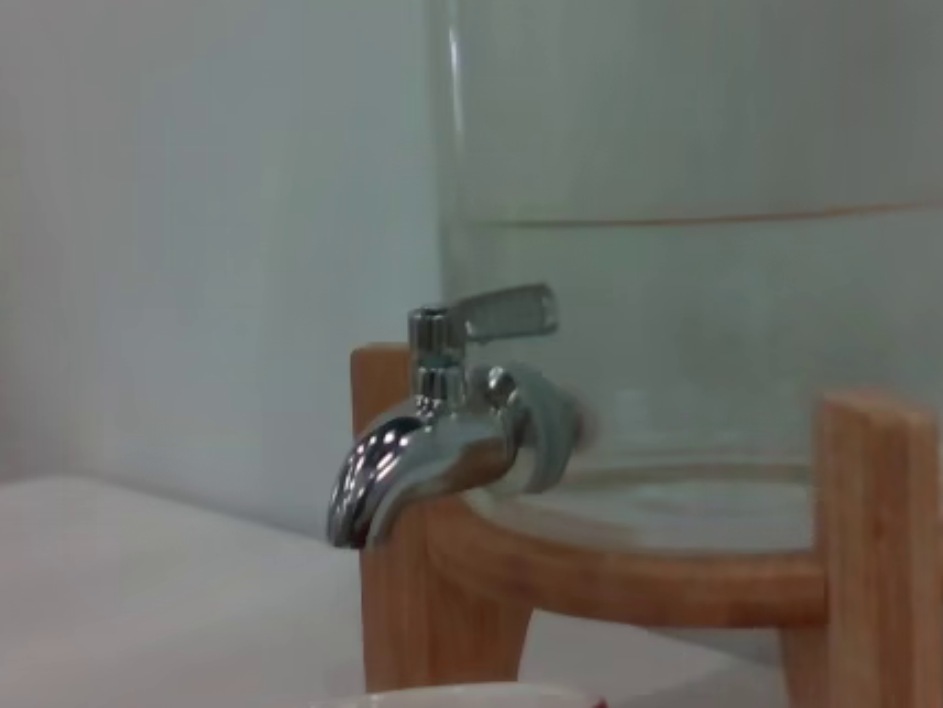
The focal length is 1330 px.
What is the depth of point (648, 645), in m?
0.565
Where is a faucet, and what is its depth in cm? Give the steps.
Position in the image: (437, 451)
Endpoints: (414, 313), (459, 490)
Apparent size = √((459 − 414)² + (490 − 313)²) = 183 px
Actual size ≈ 4.4 cm
Depth = focal length × actual size / apparent size = 1330 × 4.4 / 183 = 32.0 cm
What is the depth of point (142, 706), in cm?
52.5
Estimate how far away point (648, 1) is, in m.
0.317
